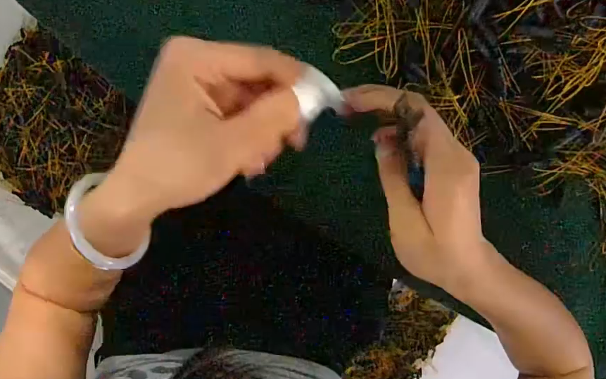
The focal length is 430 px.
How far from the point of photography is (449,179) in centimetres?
23.0

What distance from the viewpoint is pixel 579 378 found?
0.300 meters

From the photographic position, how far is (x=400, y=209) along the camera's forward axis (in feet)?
0.811

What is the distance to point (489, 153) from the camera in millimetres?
351

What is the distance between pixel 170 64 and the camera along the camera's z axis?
195 millimetres

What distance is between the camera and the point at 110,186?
223 millimetres

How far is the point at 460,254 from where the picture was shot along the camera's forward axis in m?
0.251
